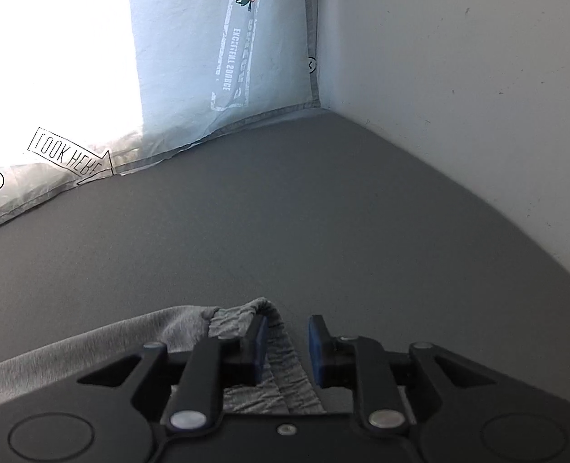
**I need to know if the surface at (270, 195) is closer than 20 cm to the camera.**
No

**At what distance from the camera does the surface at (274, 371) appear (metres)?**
0.217 m

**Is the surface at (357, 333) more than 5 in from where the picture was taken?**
Yes

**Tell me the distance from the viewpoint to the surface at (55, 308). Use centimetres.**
25.7 cm

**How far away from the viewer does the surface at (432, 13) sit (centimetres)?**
29.2 cm

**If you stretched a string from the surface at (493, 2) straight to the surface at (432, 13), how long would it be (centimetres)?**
7.9 cm

